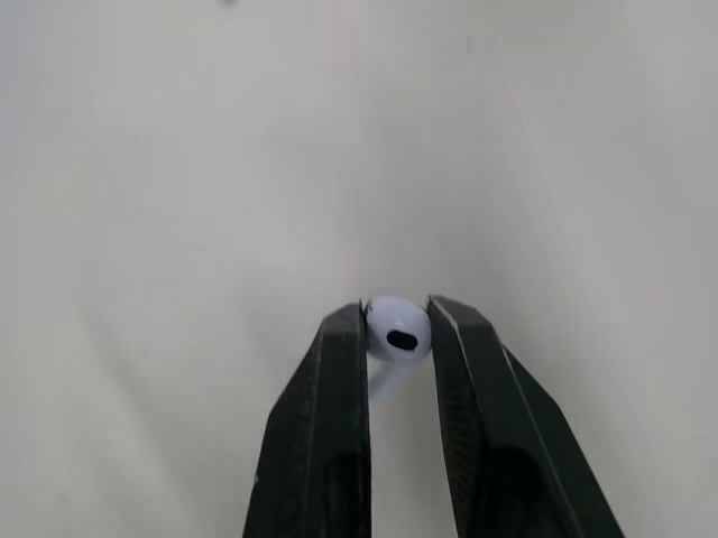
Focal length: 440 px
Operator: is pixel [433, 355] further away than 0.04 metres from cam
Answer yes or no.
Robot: Yes
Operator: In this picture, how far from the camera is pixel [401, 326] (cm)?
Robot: 9.2 centimetres
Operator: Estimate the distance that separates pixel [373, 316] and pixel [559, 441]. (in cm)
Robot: 4.3 centimetres
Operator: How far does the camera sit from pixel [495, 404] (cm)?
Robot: 6.4 centimetres
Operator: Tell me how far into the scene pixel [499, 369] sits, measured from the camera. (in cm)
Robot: 7.0 centimetres
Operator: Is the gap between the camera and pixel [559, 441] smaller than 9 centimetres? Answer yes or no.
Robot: Yes
